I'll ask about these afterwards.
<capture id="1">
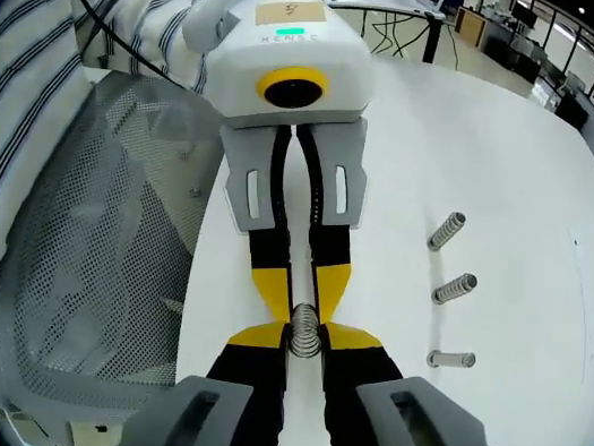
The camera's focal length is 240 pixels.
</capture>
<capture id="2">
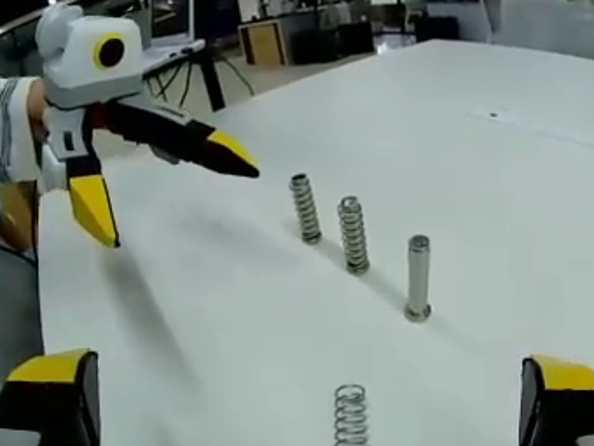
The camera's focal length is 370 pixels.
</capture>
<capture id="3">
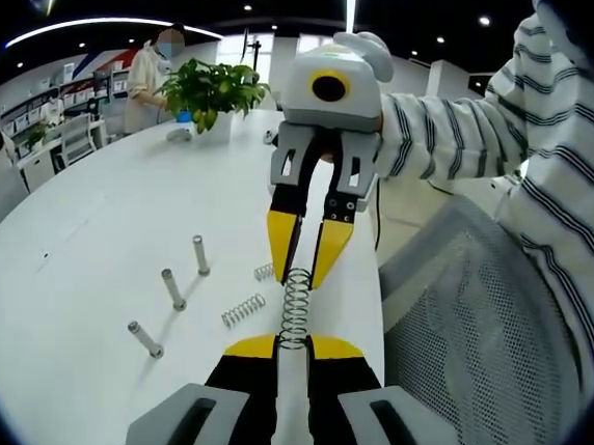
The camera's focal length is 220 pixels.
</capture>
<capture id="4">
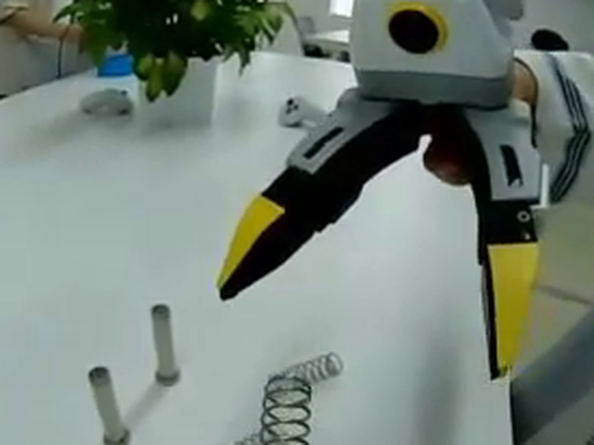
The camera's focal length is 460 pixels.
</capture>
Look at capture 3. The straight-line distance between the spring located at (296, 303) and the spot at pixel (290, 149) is 11.5 cm.
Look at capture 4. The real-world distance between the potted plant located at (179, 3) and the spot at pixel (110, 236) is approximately 43.3 cm.
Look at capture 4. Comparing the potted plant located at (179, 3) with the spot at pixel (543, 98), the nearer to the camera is the spot at pixel (543, 98).
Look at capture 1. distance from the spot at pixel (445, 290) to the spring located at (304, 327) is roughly 13.9 cm
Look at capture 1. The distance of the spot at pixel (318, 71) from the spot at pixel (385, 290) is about 19.1 cm.
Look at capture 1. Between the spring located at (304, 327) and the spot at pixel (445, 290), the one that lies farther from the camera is the spot at pixel (445, 290).
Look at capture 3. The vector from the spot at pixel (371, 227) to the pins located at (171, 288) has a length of 35.3 cm.
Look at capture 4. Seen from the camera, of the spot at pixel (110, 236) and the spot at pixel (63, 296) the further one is the spot at pixel (110, 236).
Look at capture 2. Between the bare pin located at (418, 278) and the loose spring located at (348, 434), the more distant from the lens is the bare pin.
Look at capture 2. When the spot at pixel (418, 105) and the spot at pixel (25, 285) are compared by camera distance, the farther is the spot at pixel (418, 105).
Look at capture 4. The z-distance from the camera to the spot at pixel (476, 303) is 39.8 cm.
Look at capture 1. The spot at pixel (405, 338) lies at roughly 18.1 cm from the camera.
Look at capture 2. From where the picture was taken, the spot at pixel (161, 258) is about 33.1 cm away.
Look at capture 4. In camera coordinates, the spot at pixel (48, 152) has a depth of 67.3 cm.
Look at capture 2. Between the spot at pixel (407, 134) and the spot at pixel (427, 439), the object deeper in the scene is the spot at pixel (407, 134).
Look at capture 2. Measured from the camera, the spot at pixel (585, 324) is 17.5 cm away.
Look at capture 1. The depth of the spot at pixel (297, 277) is 21.6 cm.
